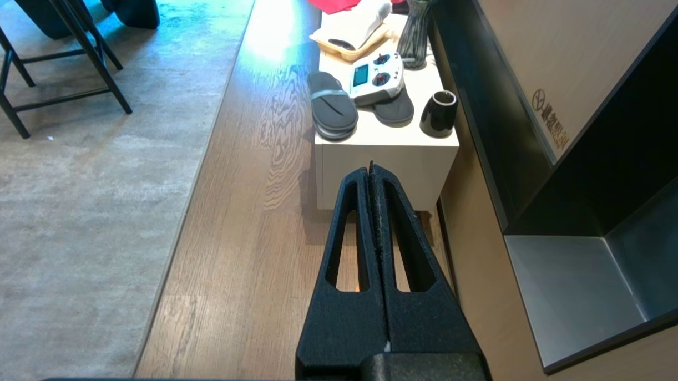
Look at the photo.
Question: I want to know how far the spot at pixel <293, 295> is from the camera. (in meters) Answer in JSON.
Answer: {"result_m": 1.091}

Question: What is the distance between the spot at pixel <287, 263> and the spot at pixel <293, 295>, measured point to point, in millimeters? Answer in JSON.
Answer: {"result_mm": 113}

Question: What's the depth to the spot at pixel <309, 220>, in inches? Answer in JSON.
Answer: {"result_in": 49.6}

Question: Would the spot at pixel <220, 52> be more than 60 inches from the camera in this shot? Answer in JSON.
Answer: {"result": true}

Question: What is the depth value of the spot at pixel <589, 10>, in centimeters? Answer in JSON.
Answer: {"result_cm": 57.4}

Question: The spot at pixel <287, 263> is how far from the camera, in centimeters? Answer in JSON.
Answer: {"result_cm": 115.8}

